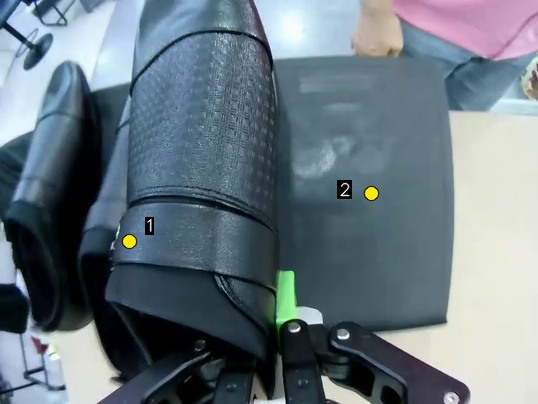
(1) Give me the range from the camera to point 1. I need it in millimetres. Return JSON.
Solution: {"result_mm": 97}
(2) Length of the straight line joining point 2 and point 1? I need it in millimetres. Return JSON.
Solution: {"result_mm": 207}
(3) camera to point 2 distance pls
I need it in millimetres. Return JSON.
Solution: {"result_mm": 253}
